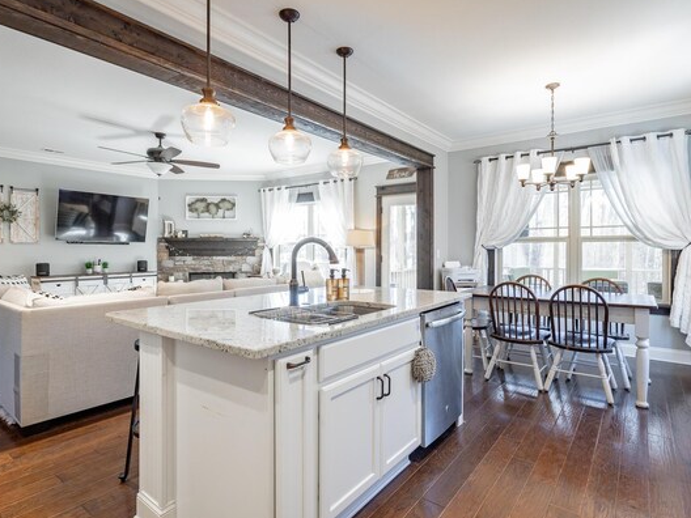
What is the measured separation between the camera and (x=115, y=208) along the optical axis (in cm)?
677

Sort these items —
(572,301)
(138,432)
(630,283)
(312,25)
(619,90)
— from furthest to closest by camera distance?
(630,283) → (619,90) → (572,301) → (312,25) → (138,432)

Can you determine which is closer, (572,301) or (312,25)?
(312,25)

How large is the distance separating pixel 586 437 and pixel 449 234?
3404mm

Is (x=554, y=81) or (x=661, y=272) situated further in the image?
(x=661, y=272)

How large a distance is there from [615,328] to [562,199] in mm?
1834

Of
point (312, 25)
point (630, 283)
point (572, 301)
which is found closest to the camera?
point (312, 25)

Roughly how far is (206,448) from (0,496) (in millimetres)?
1322

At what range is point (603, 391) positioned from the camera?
350 cm

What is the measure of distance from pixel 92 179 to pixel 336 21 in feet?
19.3

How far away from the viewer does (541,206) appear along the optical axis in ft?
16.6

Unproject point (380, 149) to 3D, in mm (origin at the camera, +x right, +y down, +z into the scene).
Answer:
(370, -1178, 4337)

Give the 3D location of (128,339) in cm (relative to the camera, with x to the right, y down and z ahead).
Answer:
(-170, 63, 308)

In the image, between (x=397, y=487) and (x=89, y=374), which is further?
(x=89, y=374)

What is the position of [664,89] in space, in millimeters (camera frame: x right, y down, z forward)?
(3033, -1614, 3900)

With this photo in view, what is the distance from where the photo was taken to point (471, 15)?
104 inches

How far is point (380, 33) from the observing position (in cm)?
282

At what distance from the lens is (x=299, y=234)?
25.2 feet

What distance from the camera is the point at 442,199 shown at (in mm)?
5611

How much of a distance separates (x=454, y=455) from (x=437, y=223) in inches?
137

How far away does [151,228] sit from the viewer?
7.43m

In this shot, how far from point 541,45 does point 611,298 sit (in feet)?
7.02

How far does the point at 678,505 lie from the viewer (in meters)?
1.99
